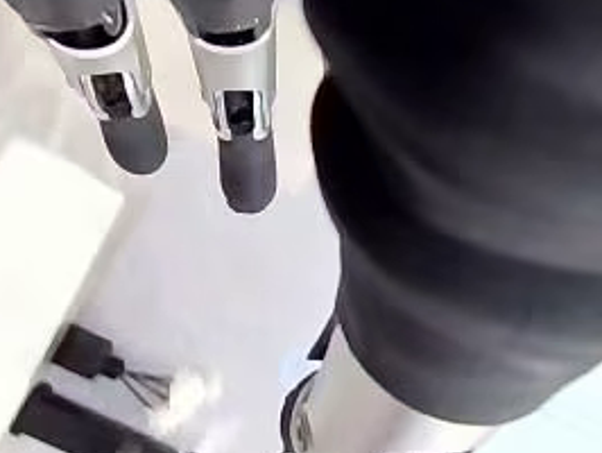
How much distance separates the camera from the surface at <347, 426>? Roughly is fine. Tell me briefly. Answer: The camera is 0.14 m from the surface at <347, 426>.
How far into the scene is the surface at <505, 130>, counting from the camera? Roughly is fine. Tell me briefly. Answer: Approximately 0.06 m.
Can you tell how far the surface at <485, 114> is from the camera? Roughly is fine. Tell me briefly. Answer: 0.06 m, roughly.
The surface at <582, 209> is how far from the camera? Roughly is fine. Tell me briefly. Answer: I'd estimate 0.07 m.
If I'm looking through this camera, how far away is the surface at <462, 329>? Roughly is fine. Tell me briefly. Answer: The surface at <462, 329> sits about 0.08 m away.
